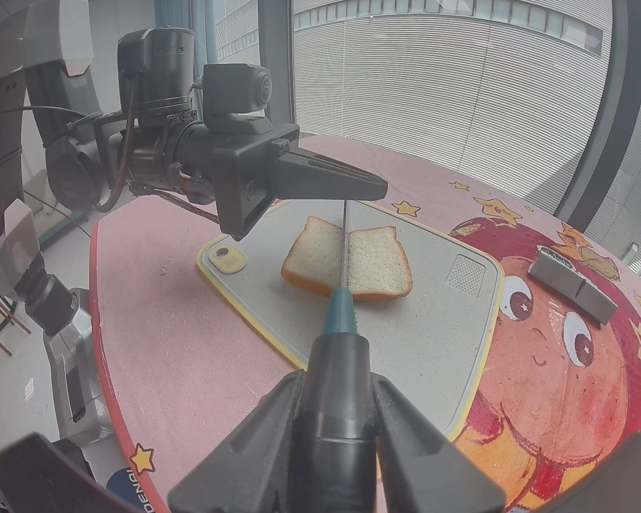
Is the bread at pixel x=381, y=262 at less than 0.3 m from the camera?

Yes

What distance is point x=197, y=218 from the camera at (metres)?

0.259 m

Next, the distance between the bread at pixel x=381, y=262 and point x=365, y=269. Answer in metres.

0.015 m

